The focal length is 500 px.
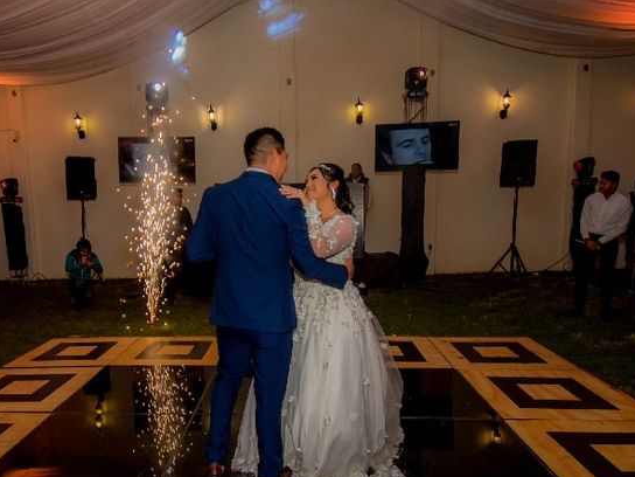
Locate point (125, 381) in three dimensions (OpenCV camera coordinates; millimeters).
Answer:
(-1592, 1172, 4033)

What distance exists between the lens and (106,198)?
29.9 feet

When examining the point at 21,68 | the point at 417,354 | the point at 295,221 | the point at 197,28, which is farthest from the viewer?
the point at 197,28

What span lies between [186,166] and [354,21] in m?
4.06

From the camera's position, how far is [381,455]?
2806mm

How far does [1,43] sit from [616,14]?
771 cm

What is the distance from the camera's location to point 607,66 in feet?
30.1

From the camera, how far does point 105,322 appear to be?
237 inches

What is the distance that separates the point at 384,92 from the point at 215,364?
6344 mm

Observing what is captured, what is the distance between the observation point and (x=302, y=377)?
2.55m

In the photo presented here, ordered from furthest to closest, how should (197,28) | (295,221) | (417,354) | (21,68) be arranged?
(197,28) → (21,68) → (417,354) → (295,221)

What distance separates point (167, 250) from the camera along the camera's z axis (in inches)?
287

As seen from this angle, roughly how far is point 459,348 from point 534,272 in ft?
16.7

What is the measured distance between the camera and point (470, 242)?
374 inches

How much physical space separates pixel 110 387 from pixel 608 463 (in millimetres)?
3370

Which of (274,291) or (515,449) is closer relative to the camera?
(274,291)

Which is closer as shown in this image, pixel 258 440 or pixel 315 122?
pixel 258 440

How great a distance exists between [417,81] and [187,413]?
276 inches

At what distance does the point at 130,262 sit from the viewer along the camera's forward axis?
29.9ft

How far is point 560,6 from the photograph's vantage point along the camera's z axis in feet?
21.1

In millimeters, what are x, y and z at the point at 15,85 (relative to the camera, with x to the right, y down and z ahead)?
(-5652, -2848, 8607)

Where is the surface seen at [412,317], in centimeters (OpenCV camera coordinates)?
(112, 94, 629)
